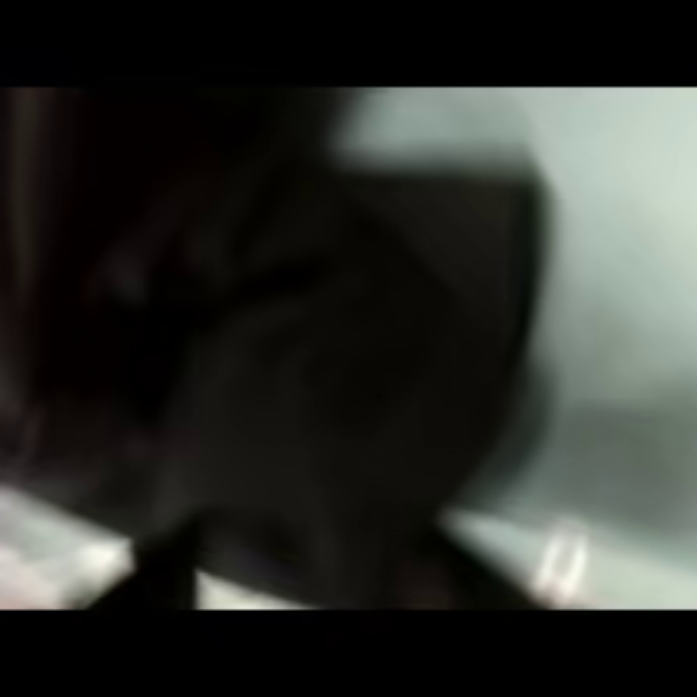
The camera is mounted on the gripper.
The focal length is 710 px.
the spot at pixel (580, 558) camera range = 16 centimeters.
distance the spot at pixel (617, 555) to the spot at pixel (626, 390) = 4 centimeters.
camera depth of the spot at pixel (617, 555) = 15 centimeters.
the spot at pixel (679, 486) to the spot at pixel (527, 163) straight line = 7 centimeters.
